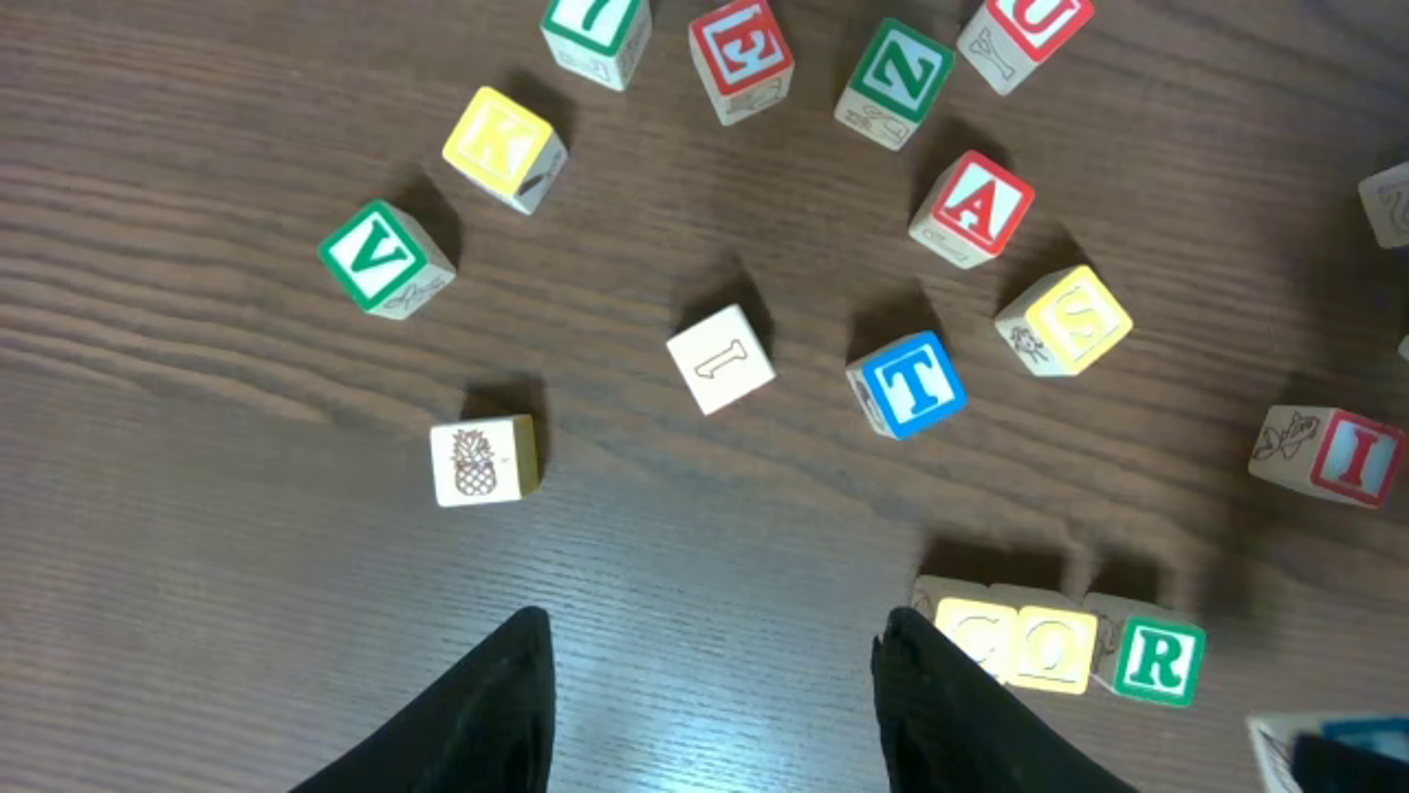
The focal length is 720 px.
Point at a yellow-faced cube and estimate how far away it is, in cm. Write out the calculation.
Pixel: (507, 150)
Endpoints: (461, 121), (554, 180)
Size in pixels = sqrt((554 - 461)**2 + (180 - 121)**2) = 110 px
True size ~ 3.9 cm
Depth = focal length * true size / size in pixels = 720 * 3.9 / 110 = 25.5 cm
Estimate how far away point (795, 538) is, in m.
0.289
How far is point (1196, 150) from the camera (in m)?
0.287
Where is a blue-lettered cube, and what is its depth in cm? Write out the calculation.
Pixel: (908, 386)
Endpoints: (887, 346), (928, 429)
Size in pixels = sqrt((928 - 887)**2 + (429 - 346)**2) = 93 px
True size ~ 3.3 cm
Depth = focal length * true size / size in pixels = 720 * 3.3 / 93 = 25.5 cm
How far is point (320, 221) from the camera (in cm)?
28.5
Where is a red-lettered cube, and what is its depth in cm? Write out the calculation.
Pixel: (971, 212)
Endpoints: (934, 188), (1011, 237)
Size in pixels = sqrt((1011 - 934)**2 + (237 - 188)**2) = 91 px
True size ~ 3.2 cm
Depth = focal length * true size / size in pixels = 720 * 3.2 / 91 = 25.3 cm
